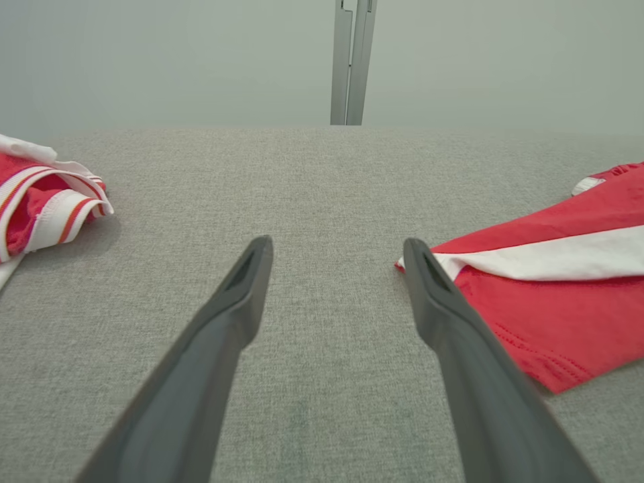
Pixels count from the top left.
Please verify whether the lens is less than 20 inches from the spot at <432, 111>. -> no
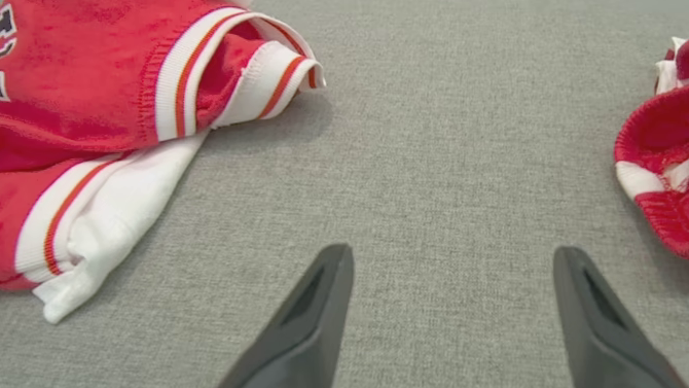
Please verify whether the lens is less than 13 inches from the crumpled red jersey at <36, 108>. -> yes
